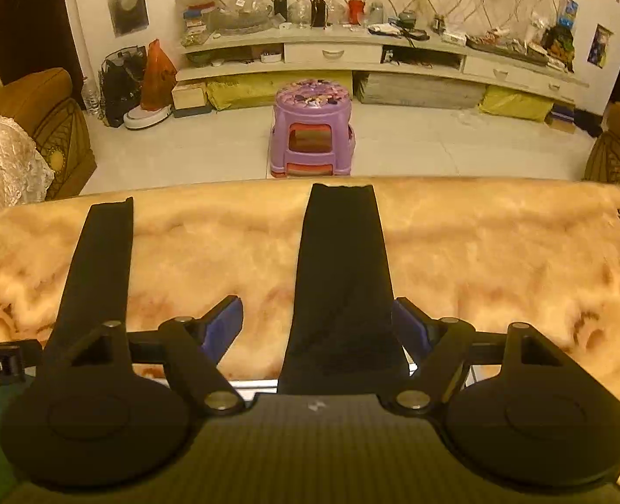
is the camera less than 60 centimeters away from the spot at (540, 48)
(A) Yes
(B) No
(B) No
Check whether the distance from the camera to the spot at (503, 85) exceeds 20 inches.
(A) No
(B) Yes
(B) Yes
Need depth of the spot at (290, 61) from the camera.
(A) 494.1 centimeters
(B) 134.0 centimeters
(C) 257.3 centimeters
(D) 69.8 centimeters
(B) 134.0 centimeters
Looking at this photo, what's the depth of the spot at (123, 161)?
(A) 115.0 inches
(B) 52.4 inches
(B) 52.4 inches
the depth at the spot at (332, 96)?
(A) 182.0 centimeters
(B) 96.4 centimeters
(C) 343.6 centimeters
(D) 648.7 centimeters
(B) 96.4 centimeters
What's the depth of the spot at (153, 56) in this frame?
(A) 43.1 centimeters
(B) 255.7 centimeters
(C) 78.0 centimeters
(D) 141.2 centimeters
(D) 141.2 centimeters
